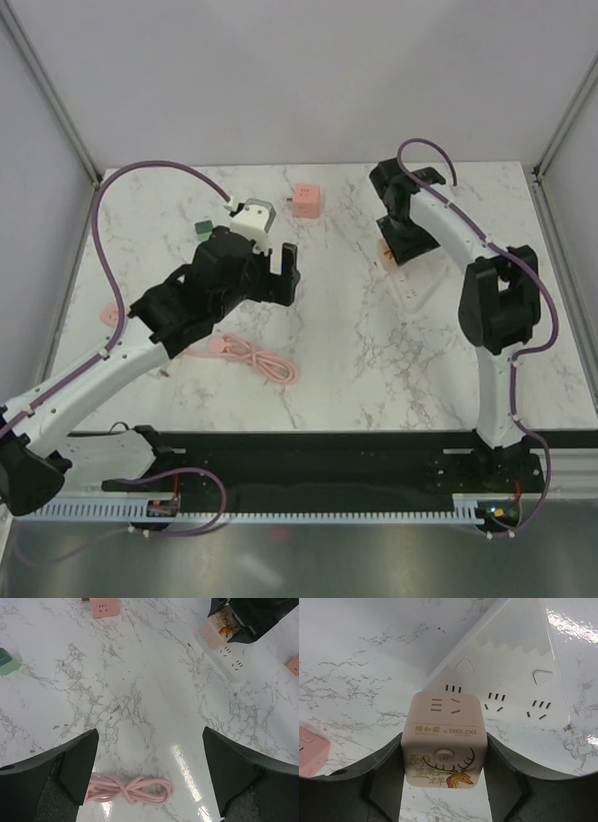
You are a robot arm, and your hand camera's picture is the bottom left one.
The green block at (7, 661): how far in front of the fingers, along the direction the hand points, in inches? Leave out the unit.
8.7
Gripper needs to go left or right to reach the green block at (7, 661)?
left
